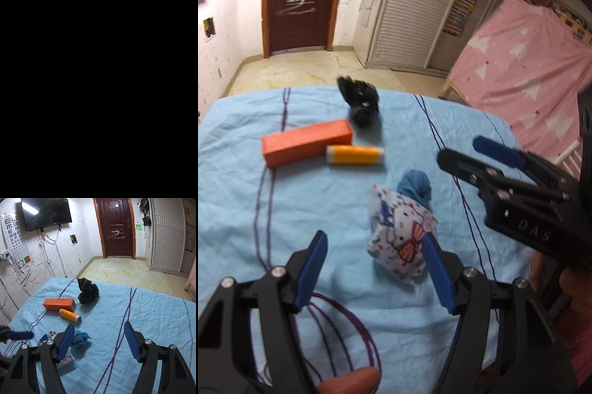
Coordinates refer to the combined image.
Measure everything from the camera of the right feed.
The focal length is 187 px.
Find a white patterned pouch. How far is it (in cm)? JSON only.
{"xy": [399, 233], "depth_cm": 12.4}
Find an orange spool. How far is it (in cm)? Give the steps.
Position in the image: (355, 150)
Endpoints: (325, 154), (384, 155)
Span in the image = √((384 − 325)² + (155 − 154)²) = 59 px
Real span ≈ 5.7 cm
Depth = focal length × real span ÷ span in the image = 187 × 5.7 ÷ 59 = 18.1 cm
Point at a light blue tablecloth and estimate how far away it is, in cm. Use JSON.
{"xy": [220, 197], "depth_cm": 13.7}
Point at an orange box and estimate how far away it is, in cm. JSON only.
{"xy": [308, 142], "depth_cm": 16.2}
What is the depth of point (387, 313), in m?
0.126
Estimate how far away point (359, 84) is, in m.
0.189
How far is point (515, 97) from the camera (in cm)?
98.0
